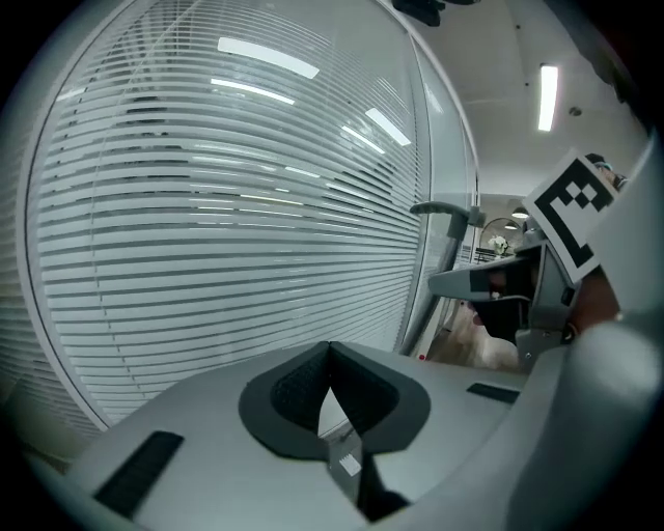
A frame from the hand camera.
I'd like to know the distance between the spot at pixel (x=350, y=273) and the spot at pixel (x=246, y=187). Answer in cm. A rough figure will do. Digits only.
27
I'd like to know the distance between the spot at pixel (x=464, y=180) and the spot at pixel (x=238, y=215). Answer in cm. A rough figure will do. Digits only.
151
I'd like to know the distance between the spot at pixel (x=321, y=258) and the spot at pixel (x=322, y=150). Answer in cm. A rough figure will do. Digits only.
21
